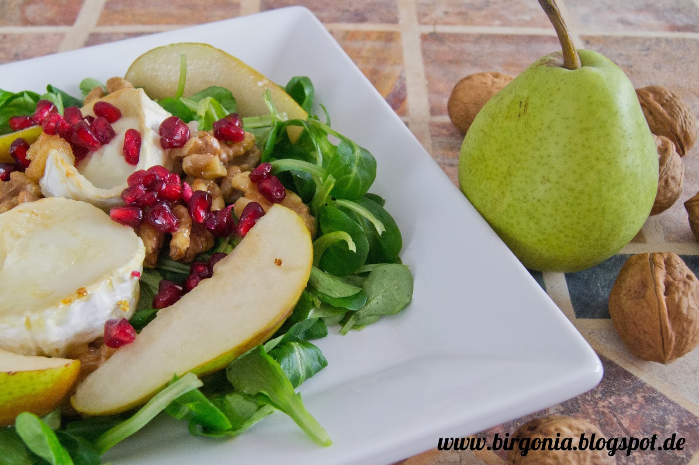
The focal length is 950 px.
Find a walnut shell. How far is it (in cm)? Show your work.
Location: (558, 455)
Edges: (513, 437), (615, 458)
Apparent size = sqrt((615 - 513)^2 + (458 - 437)^2) = 104 px
Actual size ≈ 3.3 cm
Depth = focal length * actual size / apparent size = 950 * 3.3 / 104 = 30.1 cm
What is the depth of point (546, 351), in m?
0.293
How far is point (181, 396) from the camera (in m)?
0.286
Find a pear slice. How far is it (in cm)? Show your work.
Location: (209, 318)
Edges: (88, 414), (310, 238)
Apparent size = sqrt((310 - 88)^2 + (414 - 238)^2) = 283 px
Actual size ≈ 9.0 cm
Depth = focal length * actual size / apparent size = 950 * 9.0 / 283 = 30.2 cm
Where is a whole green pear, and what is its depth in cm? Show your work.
Location: (561, 164)
Edges: (553, 269), (572, 49)
Apparent size = sqrt((572 - 553)^2 + (269 - 49)^2) = 221 px
Actual size ≈ 7.6 cm
Depth = focal length * actual size / apparent size = 950 * 7.6 / 221 = 32.7 cm
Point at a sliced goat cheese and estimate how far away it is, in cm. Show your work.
Location: (109, 157)
Edges: (46, 196), (160, 107)
Apparent size = sqrt((160 - 46)^2 + (196 - 107)^2) = 145 px
Actual size ≈ 5.2 cm
Depth = focal length * actual size / apparent size = 950 * 5.2 / 145 = 34.1 cm
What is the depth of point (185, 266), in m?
0.342
